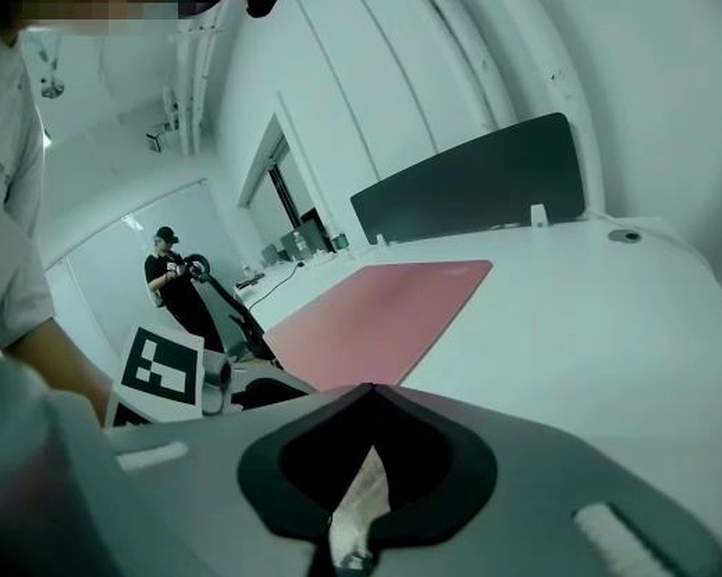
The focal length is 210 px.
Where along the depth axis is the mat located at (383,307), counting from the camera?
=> 40.1cm, roughly.
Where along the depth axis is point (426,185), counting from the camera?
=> 58.5cm, roughly.
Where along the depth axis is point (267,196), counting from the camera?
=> 214.4cm, roughly.
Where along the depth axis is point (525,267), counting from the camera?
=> 30.2cm, roughly.
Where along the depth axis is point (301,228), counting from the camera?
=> 134.8cm, roughly.
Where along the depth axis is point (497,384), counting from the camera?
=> 16.5cm, roughly.
